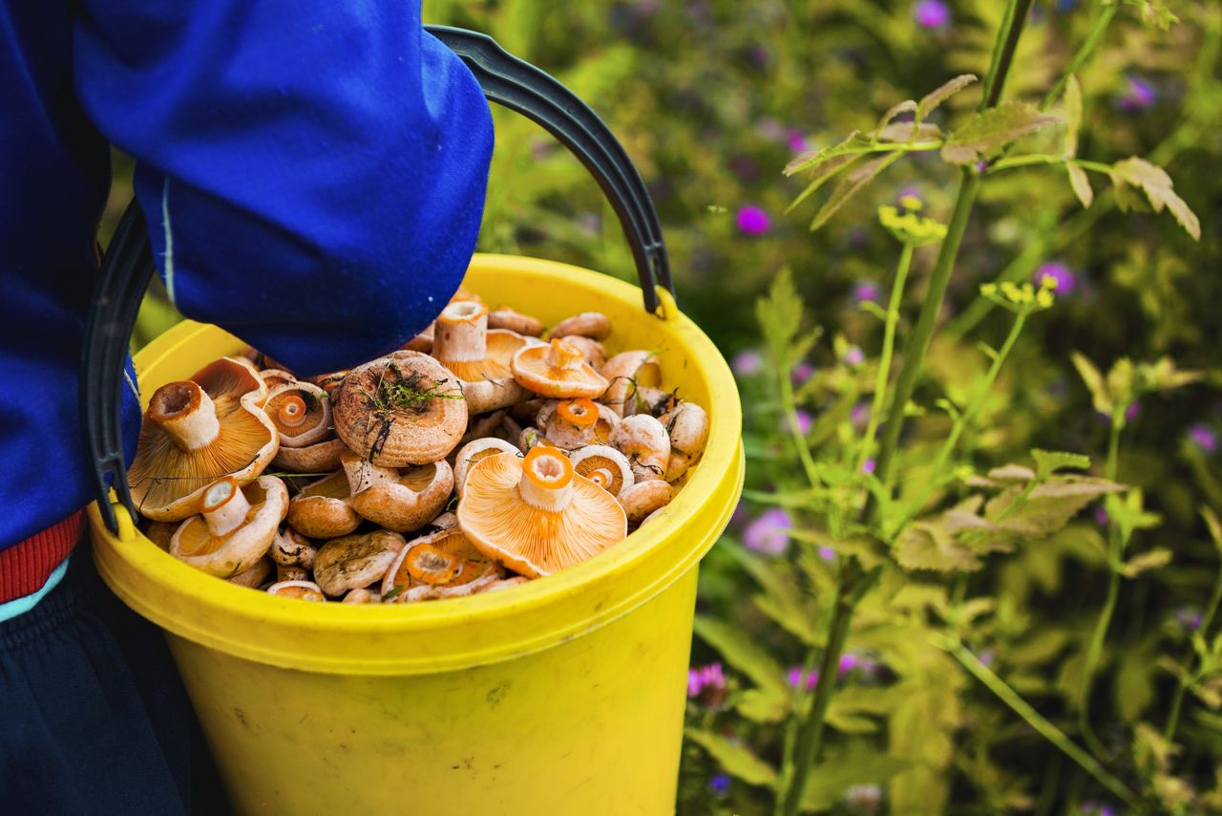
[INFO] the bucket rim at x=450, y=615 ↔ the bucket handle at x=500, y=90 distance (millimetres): 236
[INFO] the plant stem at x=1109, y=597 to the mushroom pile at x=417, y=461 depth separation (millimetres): 247
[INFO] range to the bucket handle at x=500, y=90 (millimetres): 652
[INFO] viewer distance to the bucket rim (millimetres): 572
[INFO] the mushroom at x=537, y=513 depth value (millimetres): 629
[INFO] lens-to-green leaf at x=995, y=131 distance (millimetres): 633
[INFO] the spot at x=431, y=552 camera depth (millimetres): 636
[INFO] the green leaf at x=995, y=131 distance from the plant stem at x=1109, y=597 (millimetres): 388
